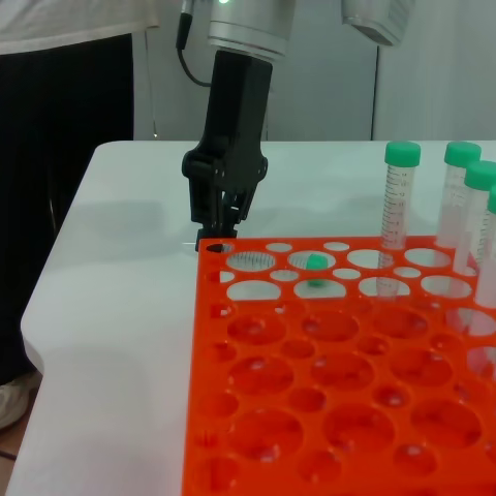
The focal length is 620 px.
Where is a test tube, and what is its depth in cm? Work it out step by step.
Pixel: (461, 152)
Opposite edges: (440, 245), (465, 142)
Apparent size = √((465 - 440)² + (245 - 142)²) = 106 px
Physical size ≈ 6.6 cm
Depth = focal length · physical size / apparent size = 620 · 6.6 / 106 = 38.6 cm
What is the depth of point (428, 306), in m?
0.340
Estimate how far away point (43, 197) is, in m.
1.247
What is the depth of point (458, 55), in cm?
135.6
